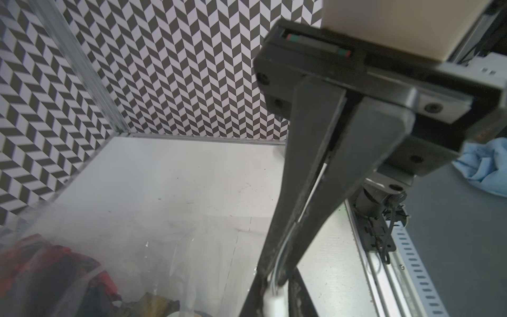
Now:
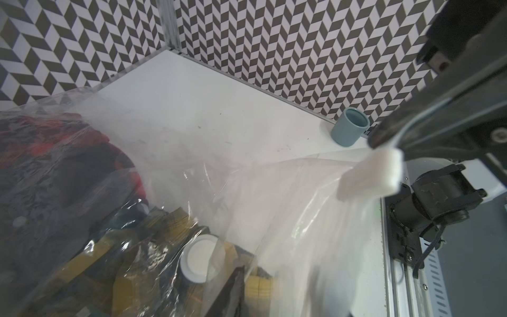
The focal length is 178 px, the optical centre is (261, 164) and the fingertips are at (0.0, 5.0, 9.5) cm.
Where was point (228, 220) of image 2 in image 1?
[193, 285]
